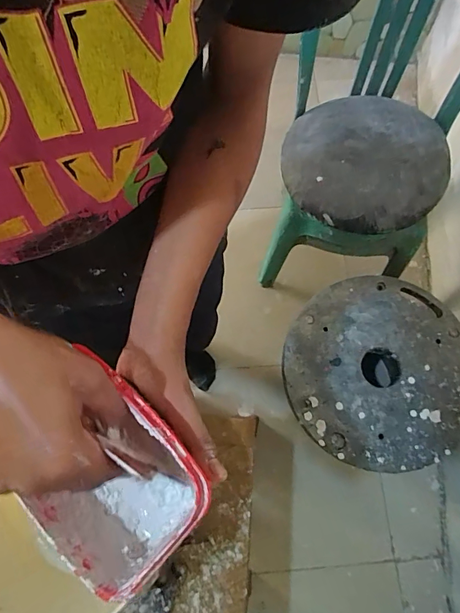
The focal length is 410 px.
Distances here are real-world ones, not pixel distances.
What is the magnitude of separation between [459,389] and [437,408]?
76mm

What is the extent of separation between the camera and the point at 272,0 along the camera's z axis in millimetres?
250

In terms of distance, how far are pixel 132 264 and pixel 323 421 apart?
72.6 cm

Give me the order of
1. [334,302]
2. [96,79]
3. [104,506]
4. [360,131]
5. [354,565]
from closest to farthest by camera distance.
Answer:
1. [96,79]
2. [104,506]
3. [360,131]
4. [334,302]
5. [354,565]

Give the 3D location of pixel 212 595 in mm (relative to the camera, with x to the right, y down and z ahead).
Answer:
(-33, 562, 810)

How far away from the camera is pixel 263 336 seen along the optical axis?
4.762 feet

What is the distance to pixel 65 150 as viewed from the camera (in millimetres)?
254

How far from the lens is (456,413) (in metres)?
1.021

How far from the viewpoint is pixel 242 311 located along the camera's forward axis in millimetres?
1467

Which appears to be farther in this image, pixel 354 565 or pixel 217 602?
pixel 354 565

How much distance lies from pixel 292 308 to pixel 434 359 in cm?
53.0

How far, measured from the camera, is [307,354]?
1.060 metres

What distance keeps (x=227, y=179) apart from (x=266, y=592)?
1254 millimetres

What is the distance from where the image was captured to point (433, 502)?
1272mm

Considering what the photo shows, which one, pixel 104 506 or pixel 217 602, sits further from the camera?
pixel 217 602

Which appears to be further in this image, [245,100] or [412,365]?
[412,365]

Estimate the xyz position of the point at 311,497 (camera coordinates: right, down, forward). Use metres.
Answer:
(0.262, 0.613, 1.325)

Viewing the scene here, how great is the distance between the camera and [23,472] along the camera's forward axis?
0.221 metres

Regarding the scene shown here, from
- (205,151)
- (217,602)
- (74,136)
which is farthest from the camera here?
(217,602)

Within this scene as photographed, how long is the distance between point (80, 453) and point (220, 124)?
0.285m

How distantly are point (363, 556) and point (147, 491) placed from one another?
1191 millimetres

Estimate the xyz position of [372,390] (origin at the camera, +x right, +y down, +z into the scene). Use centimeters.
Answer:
(36.3, 21.4, 104.3)

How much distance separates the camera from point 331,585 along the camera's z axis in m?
1.219
